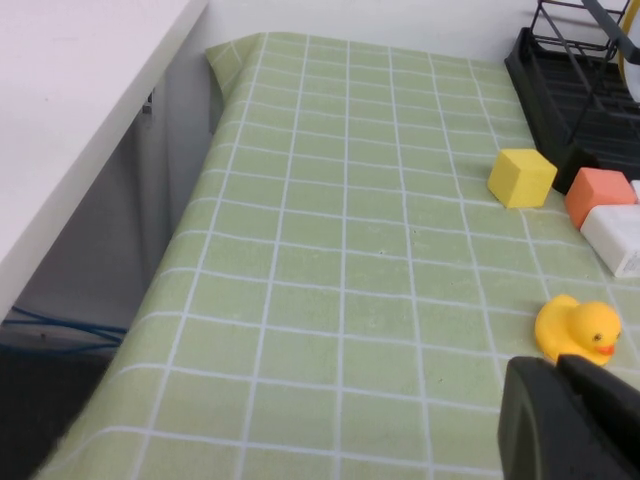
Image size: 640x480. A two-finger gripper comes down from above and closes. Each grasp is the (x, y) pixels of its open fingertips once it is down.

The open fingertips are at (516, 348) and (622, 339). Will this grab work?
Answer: Yes

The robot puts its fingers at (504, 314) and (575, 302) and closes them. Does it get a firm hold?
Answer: No

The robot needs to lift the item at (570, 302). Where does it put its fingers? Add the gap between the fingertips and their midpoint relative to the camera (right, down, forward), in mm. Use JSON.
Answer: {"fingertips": [[514, 298], [632, 386]], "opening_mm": 85, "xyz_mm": [157, 56, 376]}

